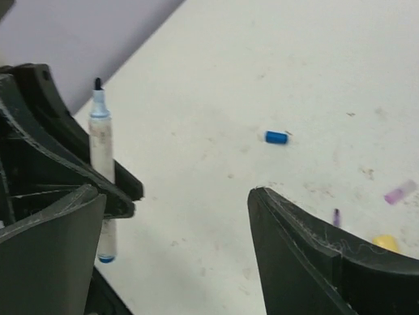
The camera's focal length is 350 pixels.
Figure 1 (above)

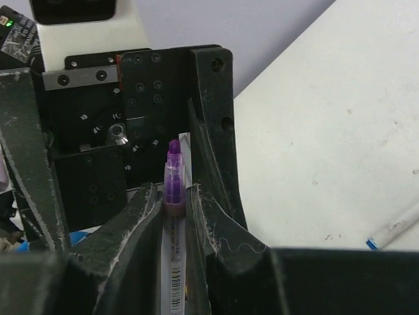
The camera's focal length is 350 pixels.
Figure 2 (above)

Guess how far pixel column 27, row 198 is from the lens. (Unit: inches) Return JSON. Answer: {"value_in": 6.0}
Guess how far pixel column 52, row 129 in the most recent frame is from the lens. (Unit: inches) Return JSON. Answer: {"value_in": 7.0}
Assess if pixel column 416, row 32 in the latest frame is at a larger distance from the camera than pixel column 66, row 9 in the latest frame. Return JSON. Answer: {"value": true}
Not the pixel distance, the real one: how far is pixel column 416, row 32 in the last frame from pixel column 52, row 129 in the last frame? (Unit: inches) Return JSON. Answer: {"value_in": 21.4}
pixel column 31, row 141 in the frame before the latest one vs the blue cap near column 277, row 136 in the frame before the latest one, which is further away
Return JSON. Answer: {"value": "blue cap near column 277, row 136 in the frame before the latest one"}
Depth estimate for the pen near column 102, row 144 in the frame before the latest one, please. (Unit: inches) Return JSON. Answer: {"value_in": 9.0}
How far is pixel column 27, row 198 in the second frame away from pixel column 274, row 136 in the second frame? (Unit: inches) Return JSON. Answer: {"value_in": 19.9}
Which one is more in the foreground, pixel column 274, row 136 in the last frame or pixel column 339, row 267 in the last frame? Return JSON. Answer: {"value": "pixel column 339, row 267 in the last frame"}
